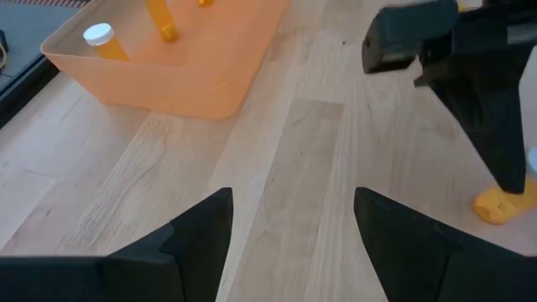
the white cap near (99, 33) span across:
2.6 cm
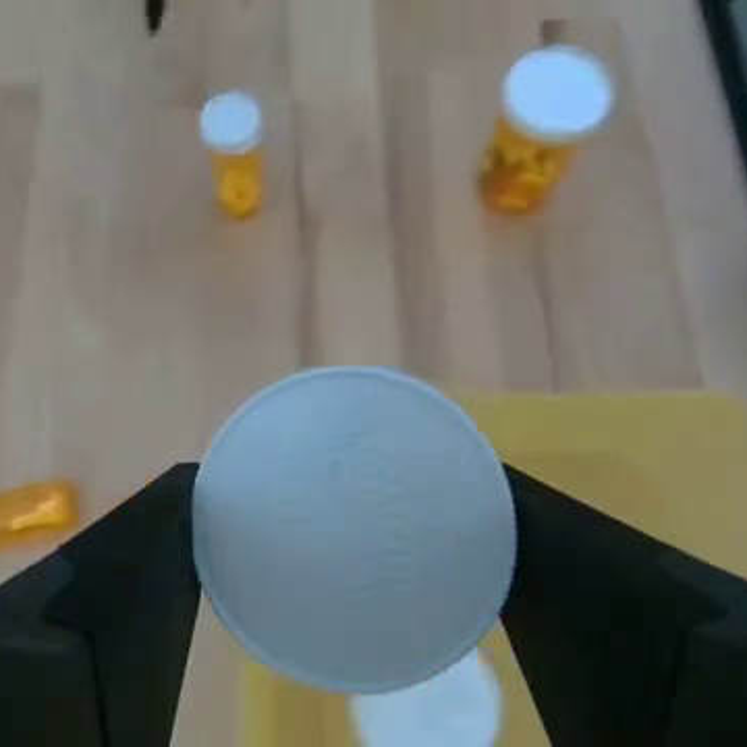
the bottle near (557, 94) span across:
3.7 cm
